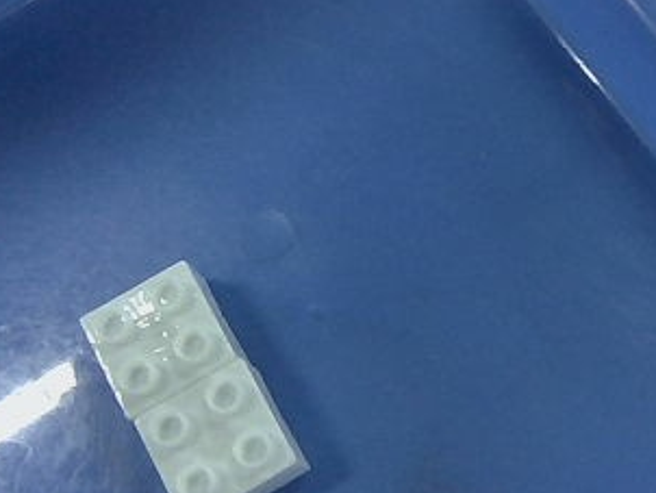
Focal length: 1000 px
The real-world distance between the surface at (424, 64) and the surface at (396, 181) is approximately 0.040 m.
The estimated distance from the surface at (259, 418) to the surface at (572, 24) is 0.149 m.
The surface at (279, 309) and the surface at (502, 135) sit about 0.085 m from each other.
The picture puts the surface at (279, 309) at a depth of 0.300 m.
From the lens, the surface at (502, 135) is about 0.302 m away.
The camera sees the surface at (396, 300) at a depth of 0.294 m.
